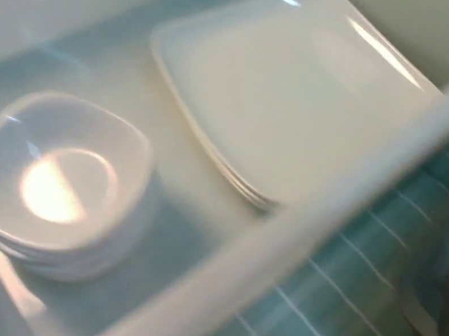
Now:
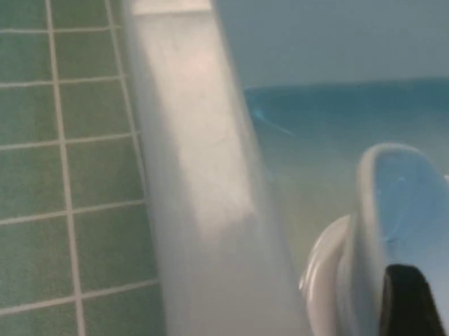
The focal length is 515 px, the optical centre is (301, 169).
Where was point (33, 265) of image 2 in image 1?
out of view
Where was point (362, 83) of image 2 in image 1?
[28, 52]
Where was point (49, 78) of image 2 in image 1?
out of view
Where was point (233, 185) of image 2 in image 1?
out of view
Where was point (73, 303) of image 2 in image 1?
out of view
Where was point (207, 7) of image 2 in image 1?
out of view
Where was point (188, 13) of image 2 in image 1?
out of view
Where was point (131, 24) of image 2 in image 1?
out of view
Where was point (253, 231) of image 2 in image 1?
out of view
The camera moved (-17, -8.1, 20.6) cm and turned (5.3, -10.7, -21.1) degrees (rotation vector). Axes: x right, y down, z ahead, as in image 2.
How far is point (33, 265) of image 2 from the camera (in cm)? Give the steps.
Same point in image 1: out of view, so can't triangulate
Depth by eye: about 25.2 cm
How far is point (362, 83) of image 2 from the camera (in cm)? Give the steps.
Same point in image 1: (28, 52)
Lens distortion: small
Without the rotation = (28, 52) rotated by (-5.3, 10.7, 21.1) degrees = (189, 41)
Shift in x = 189 - 362 = -173 px
Pixels from centre = 189 - 301 = -112 px
Depth = (focal length * move right - pixels from centre * move ahead) / shift = (515 * (-17) - (-112) * 20.6) / (-173) = (-8755 - (-2307.2)) / (-173) = -6447.8 / (-173) = 37.3 cm
